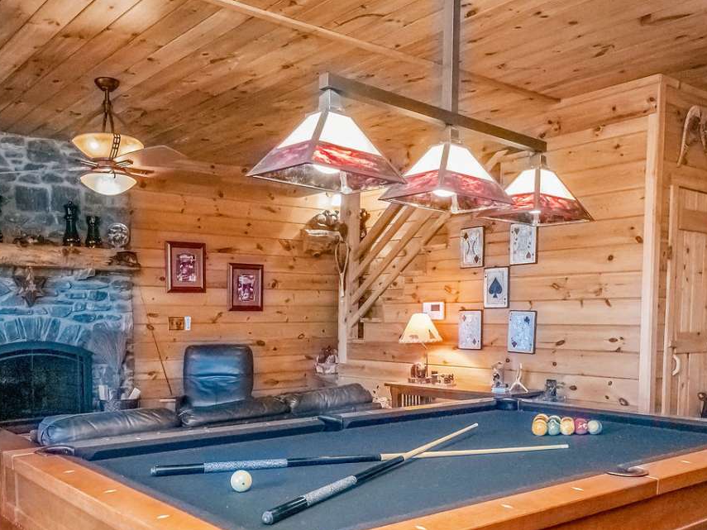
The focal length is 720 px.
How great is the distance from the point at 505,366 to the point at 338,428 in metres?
2.90

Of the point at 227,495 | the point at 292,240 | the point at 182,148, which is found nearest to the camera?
the point at 227,495

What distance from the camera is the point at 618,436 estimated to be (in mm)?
2815

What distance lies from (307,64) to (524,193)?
170 centimetres

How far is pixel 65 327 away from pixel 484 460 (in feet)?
14.5

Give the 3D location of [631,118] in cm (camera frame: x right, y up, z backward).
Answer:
(168, 86, -484)

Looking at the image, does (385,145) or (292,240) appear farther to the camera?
(292,240)

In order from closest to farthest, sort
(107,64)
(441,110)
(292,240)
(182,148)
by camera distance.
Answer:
(441,110), (107,64), (182,148), (292,240)

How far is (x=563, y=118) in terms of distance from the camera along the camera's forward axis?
207 inches

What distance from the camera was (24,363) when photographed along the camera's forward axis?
552cm

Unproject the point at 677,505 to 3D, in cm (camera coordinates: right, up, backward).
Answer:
(90, -68, -205)

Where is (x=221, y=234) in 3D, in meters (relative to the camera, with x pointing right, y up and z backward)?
(-1.27, 0.26, -6.81)

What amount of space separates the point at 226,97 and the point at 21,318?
95.4 inches

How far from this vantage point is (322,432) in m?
2.69

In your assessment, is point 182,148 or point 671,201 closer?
point 671,201

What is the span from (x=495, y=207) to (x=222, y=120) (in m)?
2.94

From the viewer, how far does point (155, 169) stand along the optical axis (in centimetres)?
433

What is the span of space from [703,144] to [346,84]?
340cm

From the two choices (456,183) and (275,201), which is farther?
(275,201)

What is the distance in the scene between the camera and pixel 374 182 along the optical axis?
105 inches

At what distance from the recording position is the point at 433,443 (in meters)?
2.50

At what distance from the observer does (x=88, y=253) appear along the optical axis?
572 centimetres

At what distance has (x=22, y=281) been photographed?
5500 millimetres
